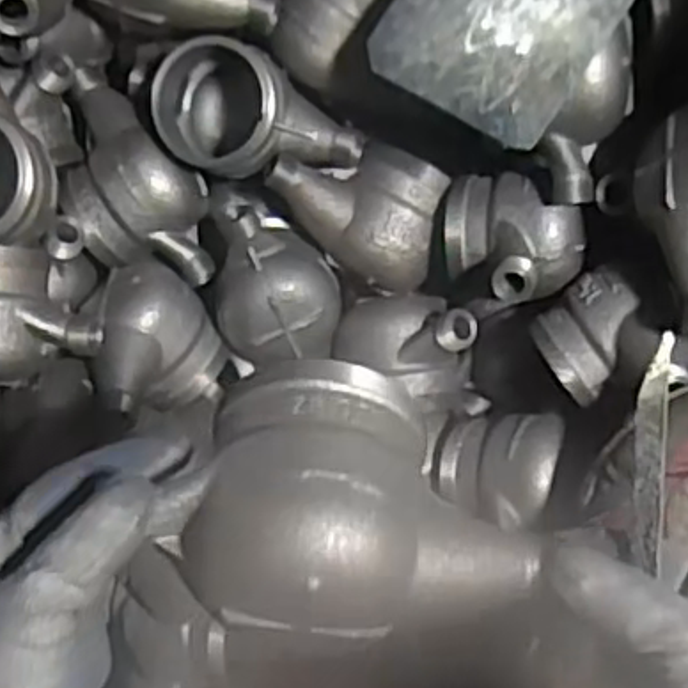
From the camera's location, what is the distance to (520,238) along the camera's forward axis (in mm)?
634

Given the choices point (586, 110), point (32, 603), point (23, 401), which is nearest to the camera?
point (32, 603)

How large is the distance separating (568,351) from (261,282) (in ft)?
0.642

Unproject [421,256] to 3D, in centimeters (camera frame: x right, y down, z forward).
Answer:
(4.9, -5.6, 67.9)

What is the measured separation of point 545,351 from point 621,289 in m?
0.057

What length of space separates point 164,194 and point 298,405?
1.211 ft

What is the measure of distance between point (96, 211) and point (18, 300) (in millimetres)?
92

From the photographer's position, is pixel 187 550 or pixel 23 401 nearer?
pixel 187 550

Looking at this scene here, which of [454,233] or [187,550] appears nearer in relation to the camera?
[187,550]

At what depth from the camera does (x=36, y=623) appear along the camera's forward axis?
0.968 feet

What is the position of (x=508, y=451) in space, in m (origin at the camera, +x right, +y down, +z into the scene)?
(0.100, 0.066, 0.632)

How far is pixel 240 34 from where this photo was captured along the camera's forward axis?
0.659 meters

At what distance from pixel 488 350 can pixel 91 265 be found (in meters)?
0.274

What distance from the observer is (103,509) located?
1.042ft

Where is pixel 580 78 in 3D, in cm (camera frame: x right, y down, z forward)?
(12.6, -14.0, 57.3)

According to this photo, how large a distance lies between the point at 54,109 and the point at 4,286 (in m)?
0.139

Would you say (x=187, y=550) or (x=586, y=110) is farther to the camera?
(x=586, y=110)

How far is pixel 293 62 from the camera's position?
0.672m

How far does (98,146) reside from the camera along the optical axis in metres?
0.693

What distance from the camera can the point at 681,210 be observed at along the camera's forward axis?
22.10 inches

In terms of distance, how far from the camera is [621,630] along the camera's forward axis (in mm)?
328

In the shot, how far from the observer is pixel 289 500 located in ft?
1.042

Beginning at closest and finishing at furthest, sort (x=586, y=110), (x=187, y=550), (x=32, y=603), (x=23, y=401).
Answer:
(x=32, y=603)
(x=187, y=550)
(x=586, y=110)
(x=23, y=401)
